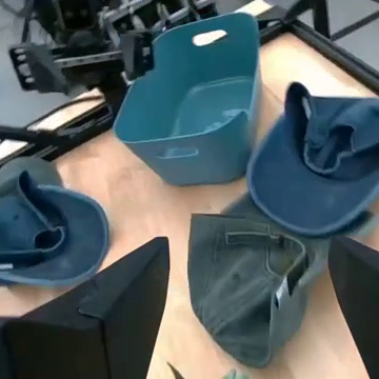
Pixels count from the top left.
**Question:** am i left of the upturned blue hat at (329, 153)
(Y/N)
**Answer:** Y.

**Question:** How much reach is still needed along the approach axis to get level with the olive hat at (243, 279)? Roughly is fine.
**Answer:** 23 centimetres.

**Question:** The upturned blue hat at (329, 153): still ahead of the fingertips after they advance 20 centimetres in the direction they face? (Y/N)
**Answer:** Y.

